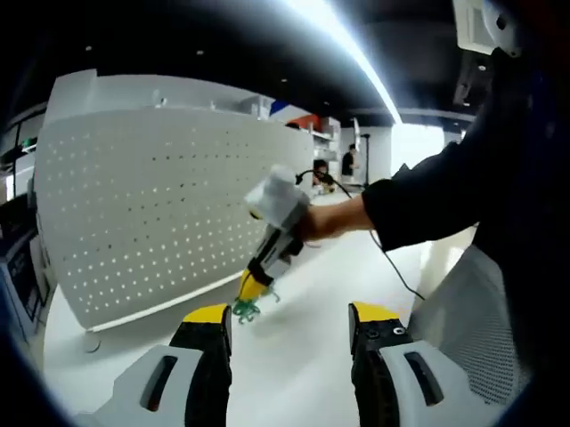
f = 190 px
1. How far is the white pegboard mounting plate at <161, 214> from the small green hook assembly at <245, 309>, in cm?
Just about 21.9 centimeters.
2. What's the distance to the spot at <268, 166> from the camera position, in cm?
I'd say 45.5 centimeters.
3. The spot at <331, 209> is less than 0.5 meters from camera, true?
Yes.
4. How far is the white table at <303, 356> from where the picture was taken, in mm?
Depth: 220 millimeters.
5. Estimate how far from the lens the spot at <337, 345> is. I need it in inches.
Maybe 9.3 inches.
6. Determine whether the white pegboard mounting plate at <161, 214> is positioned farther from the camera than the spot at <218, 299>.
No.
